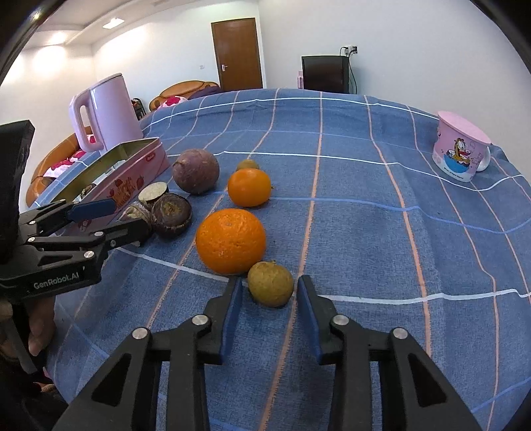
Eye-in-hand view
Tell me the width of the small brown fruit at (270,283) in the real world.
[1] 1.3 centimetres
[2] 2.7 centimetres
[2]

